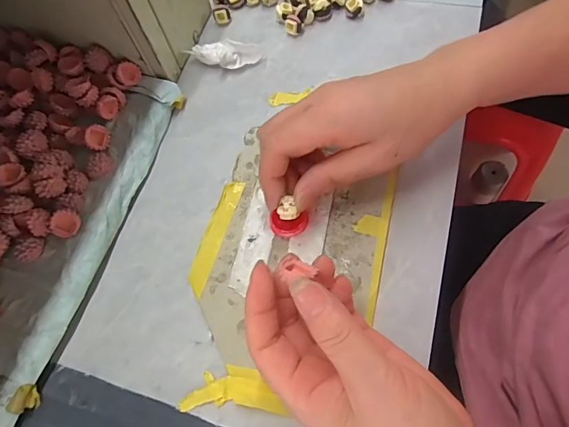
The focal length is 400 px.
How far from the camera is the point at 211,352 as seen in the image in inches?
10.33

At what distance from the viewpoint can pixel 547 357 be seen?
0.958ft

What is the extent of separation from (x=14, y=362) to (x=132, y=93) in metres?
0.22

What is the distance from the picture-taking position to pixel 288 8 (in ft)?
1.23

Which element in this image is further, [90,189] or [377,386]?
[90,189]

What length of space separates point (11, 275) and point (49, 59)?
0.583 ft

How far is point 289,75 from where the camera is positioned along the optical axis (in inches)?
14.18

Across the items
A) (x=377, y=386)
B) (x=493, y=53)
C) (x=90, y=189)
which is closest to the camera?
(x=377, y=386)

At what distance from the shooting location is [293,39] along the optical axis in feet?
1.23

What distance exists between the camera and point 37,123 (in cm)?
32.3

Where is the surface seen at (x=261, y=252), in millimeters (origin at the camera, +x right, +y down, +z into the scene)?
(-17, 28, 286)

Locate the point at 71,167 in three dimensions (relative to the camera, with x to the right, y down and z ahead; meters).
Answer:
(-0.167, -0.036, 0.316)

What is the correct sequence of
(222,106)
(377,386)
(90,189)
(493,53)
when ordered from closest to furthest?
(377,386)
(493,53)
(90,189)
(222,106)

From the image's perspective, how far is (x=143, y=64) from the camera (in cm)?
34.1

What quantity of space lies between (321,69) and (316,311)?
0.775 ft

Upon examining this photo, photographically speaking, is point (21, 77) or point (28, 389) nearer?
point (28, 389)

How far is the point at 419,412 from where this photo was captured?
0.590 feet

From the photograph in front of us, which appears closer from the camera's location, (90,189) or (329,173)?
(329,173)

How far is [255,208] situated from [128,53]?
0.17 meters

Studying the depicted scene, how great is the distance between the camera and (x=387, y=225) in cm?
28.3

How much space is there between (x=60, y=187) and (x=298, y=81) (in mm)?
210

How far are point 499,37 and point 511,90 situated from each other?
0.04 metres

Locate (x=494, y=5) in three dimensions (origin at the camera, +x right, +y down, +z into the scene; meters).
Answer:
(0.390, -0.385, 0.748)
